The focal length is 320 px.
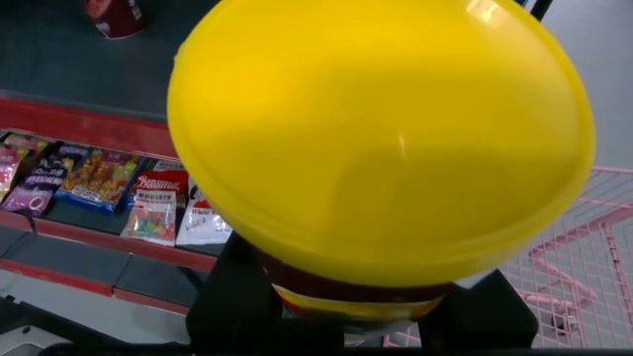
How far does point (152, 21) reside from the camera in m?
0.455

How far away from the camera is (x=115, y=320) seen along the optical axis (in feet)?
3.474

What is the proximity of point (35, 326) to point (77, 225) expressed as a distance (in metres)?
0.430

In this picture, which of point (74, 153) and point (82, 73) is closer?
point (82, 73)

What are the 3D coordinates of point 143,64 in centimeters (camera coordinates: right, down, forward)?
(-21.0, -14.3, 39.6)

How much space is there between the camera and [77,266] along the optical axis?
1089mm

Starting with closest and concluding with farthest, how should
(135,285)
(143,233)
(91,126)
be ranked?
(91,126) → (143,233) → (135,285)

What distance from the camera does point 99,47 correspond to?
419 millimetres

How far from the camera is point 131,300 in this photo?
3.495 ft

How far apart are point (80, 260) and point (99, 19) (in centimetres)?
99.1

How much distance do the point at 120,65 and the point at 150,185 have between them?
15.54 inches

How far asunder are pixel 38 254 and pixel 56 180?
0.536 metres

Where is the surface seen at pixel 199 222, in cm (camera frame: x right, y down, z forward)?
(-25.1, 9.0, 70.1)

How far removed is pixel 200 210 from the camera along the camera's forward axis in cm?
70.8

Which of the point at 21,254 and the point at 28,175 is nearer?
the point at 28,175

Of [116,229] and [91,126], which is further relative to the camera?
[116,229]

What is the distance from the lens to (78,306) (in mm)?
1081

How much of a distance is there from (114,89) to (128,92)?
1.9 centimetres

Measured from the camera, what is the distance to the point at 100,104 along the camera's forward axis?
35.3 centimetres

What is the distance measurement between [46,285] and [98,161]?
651 mm

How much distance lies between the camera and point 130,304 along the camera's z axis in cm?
107.8

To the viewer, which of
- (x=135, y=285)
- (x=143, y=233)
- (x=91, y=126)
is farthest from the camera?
(x=135, y=285)

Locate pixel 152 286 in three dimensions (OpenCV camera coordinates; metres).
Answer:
(-0.530, 0.342, 1.059)
